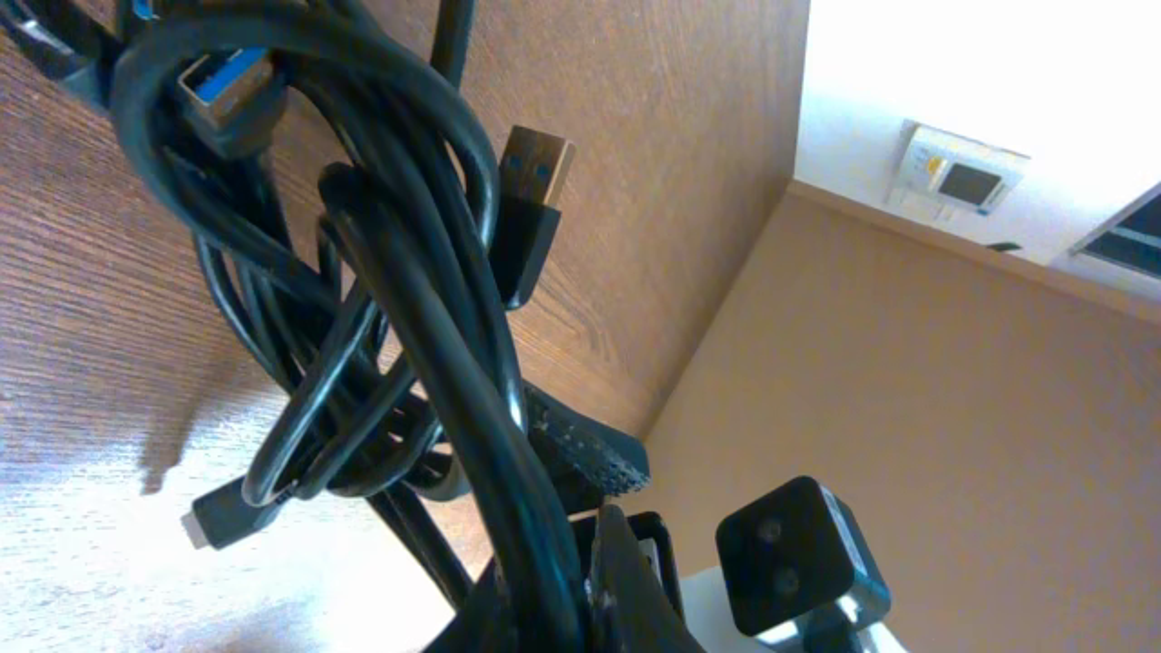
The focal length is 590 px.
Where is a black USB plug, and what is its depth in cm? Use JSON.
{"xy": [224, 519], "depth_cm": 22.4}
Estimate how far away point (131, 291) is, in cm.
17.4
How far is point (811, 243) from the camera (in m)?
0.916
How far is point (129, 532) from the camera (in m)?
0.211
